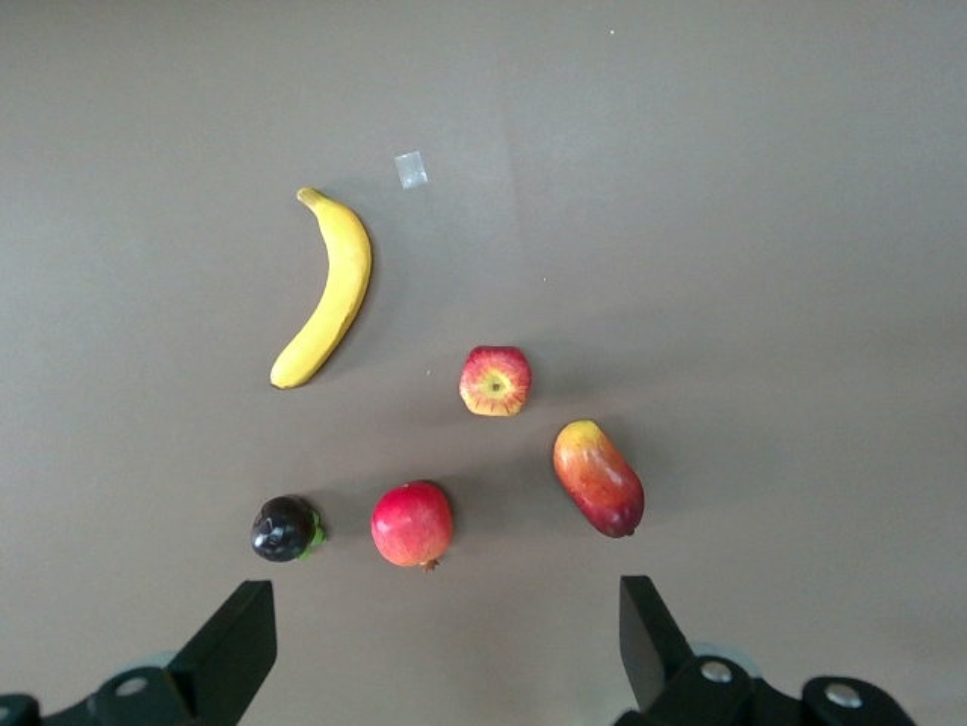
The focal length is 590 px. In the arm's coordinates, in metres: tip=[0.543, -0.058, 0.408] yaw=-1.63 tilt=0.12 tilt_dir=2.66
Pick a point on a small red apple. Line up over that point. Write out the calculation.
Small red apple: pixel (494, 378)
Where the gripper would land: (496, 360)
Gap right in the picture ~ -0.002 m
Gap up in the picture ~ -0.016 m
Picture right, in the arm's axes = (cos(yaw), sin(yaw)) = (cos(-1.63), sin(-1.63)) = (-0.059, -0.998)
Picture up, in the arm's axes = (-sin(yaw), cos(yaw)) = (0.998, -0.059)
Move = gap right * picture right + gap up * picture up = -0.002 * (-0.059, -0.998) + (-0.016) * (0.998, -0.059) = (-0.016, 0.003) m
Target = tip + move = (0.543, -0.058) + (-0.016, 0.003) = (0.527, -0.055) m
Distance to move = sqrt((-0.016)**2 + 0.003**2) = 0.016 m
Lined up before the move (within 0.02 m)? 0.016 < 0.02, so yes
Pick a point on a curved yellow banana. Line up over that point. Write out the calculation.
Curved yellow banana: pixel (304, 356)
Where the gripper would land: (496, 360)
Gap right in the picture ~ -0.178 m
Gap up in the picture ~ 0.002 m
Picture right, in the arm's axes = (cos(yaw), sin(yaw)) = (cos(-1.63), sin(-1.63)) = (-0.059, -0.998)
Picture up, in the arm's axes = (-sin(yaw), cos(yaw)) = (0.998, -0.059)
Move = gap right * picture right + gap up * picture up = -0.178 * (-0.059, -0.998) + 0.002 * (0.998, -0.059) = (0.012, 0.178) m
Target = tip + move = (0.543, -0.058) + (0.012, 0.178) = (0.555, 0.120) m
Distance to move = sqrt(0.012**2 + 0.178**2) = 0.178 m
Lined up before the move (within 0.02 m)? 0.178 >= 0.02, so no
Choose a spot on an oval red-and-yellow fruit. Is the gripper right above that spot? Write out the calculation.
Oval red-and-yellow fruit: pixel (596, 475)
Where the gripper would land: (496, 360)
Gap right in the picture ~ 0.090 m
Gap up in the picture ~ -0.110 m
Picture right, in the arm's axes = (cos(yaw), sin(yaw)) = (cos(-1.63), sin(-1.63)) = (-0.059, -0.998)
Picture up, in the arm's axes = (-sin(yaw), cos(yaw)) = (0.998, -0.059)
Move = gap right * picture right + gap up * picture up = 0.090 * (-0.059, -0.998) + (-0.110) * (0.998, -0.059) = (-0.115, -0.083) m
Target = tip + move = (0.543, -0.058) + (-0.115, -0.083) = (0.428, -0.141) m
Distance to move = sqrt((-0.115)**2 + (-0.083)**2) = 0.142 m
Lined up (within 0.02 m)? 0.142 >= 0.02, so no
